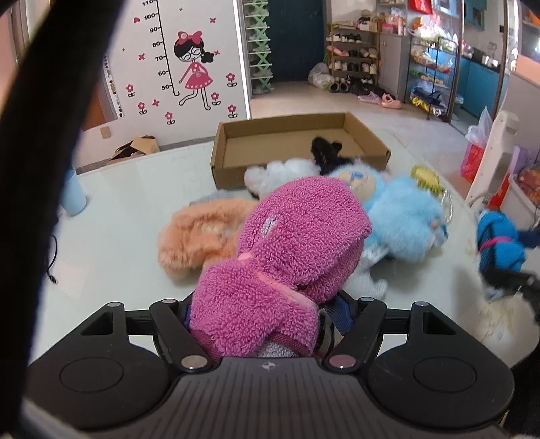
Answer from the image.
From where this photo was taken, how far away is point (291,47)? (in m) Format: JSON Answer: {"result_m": 2.65}
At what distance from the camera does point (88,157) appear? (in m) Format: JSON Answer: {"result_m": 1.53}
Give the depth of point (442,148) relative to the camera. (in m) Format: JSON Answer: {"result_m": 1.58}
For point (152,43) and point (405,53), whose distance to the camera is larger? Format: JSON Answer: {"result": "point (405,53)"}
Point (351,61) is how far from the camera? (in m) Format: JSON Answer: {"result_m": 2.51}
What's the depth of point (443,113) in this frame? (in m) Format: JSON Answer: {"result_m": 2.07}
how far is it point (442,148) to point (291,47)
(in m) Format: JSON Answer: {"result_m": 2.33}
